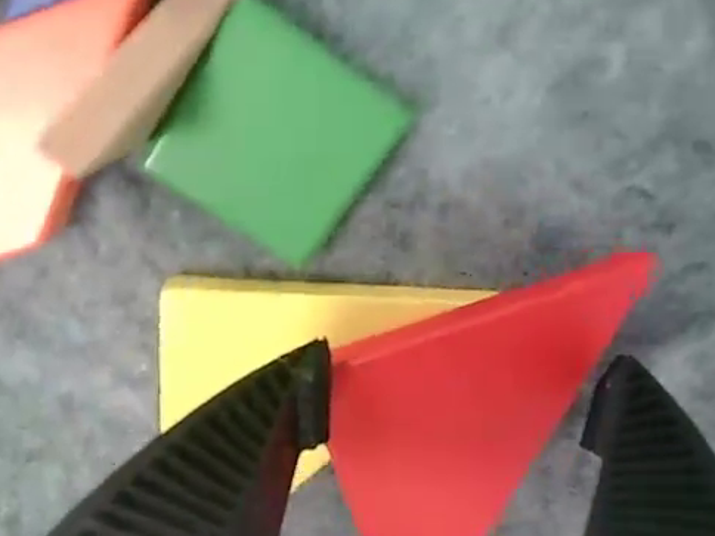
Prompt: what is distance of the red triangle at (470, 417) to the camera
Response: 124 millimeters

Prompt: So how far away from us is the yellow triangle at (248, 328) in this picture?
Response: 123 millimeters

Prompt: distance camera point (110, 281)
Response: 127 millimeters

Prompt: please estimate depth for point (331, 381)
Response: 118 millimeters

